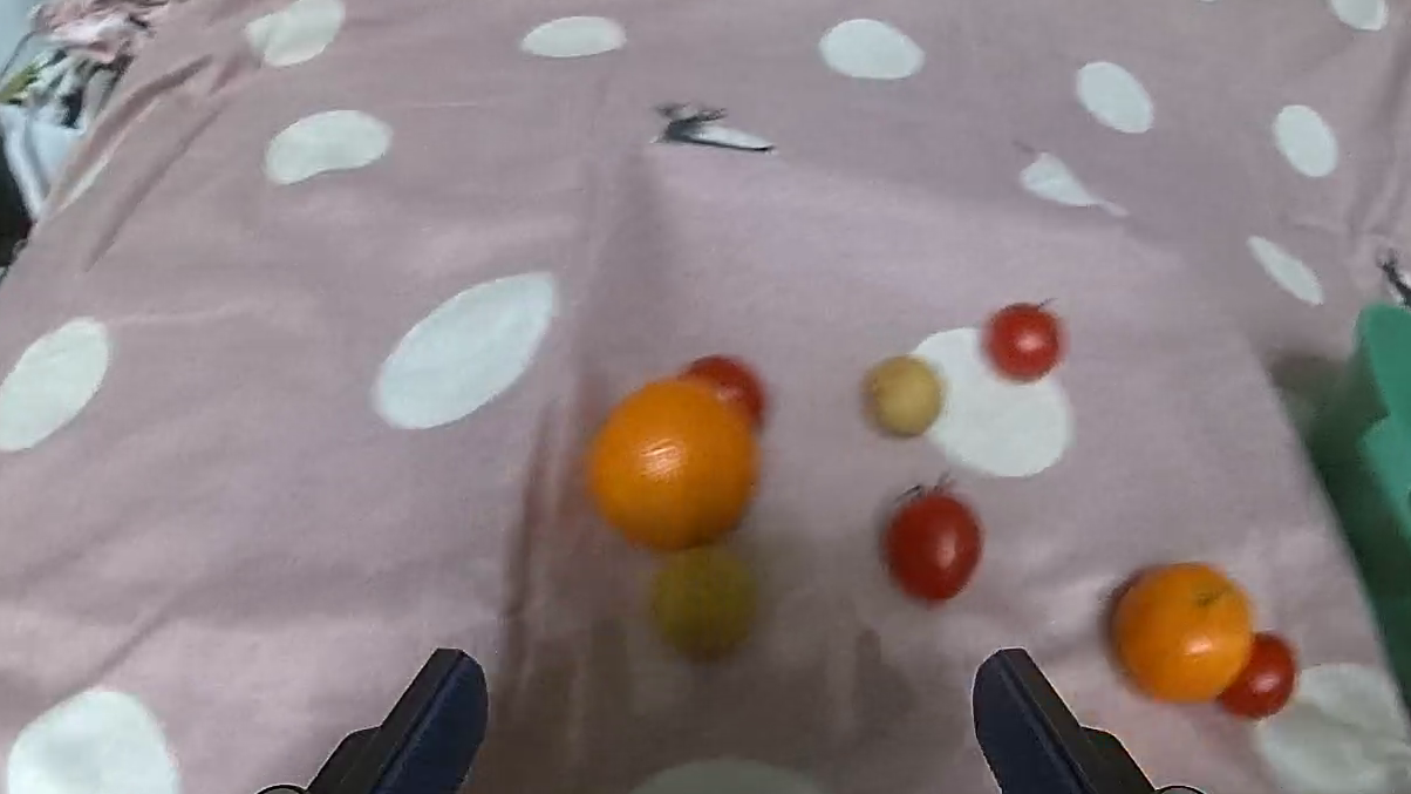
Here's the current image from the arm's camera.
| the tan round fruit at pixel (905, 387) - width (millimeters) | 26 |
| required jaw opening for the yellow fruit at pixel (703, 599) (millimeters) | 26 |
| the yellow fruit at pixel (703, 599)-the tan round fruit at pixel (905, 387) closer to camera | yellow fruit |
